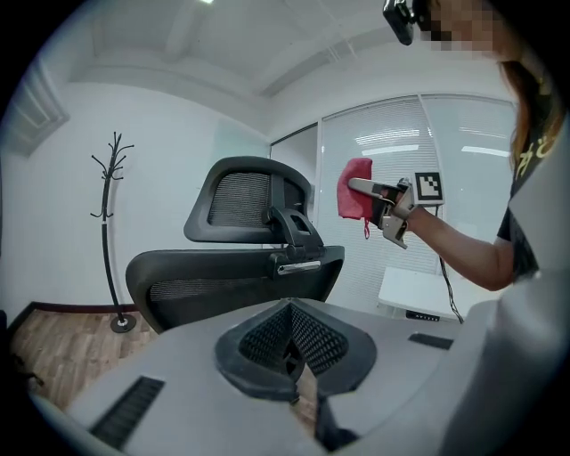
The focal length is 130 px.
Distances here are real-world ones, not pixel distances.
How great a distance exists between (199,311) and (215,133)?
6.430 feet

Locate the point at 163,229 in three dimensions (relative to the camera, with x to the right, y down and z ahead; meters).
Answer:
(-1.265, 0.001, 1.108)

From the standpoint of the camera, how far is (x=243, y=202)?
27.1 cm

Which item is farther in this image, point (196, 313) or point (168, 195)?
point (168, 195)

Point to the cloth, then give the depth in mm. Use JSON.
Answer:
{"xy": [353, 207], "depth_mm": 279}

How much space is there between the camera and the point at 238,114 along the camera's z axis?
5.148 ft

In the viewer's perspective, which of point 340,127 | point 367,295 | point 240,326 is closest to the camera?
point 240,326

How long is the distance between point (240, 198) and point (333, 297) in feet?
4.483

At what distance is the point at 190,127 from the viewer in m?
1.156

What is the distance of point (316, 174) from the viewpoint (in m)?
1.400

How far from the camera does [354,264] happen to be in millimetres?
1121

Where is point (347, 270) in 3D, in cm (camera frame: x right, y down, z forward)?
(57.4, 38.2, 115.6)

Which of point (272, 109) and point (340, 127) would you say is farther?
point (272, 109)

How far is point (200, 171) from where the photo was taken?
132.3cm

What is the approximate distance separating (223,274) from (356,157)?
56.64 inches

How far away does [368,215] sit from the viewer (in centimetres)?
27.2

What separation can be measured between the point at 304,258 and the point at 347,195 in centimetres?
18.4

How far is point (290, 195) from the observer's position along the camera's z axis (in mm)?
333
